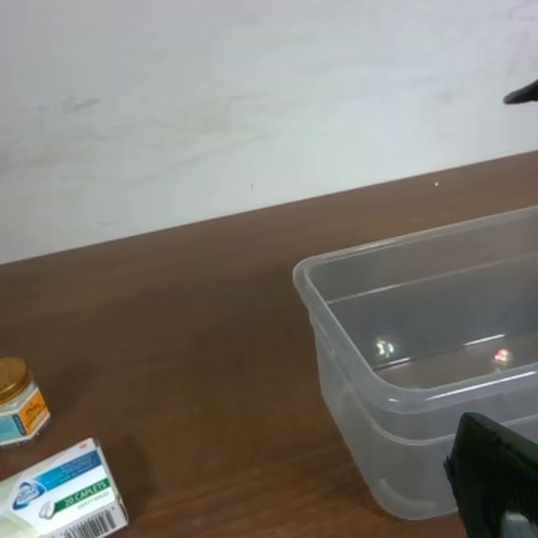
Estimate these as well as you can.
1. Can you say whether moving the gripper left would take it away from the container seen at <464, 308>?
yes
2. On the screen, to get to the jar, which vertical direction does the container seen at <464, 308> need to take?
down
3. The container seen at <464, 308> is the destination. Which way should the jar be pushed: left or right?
right
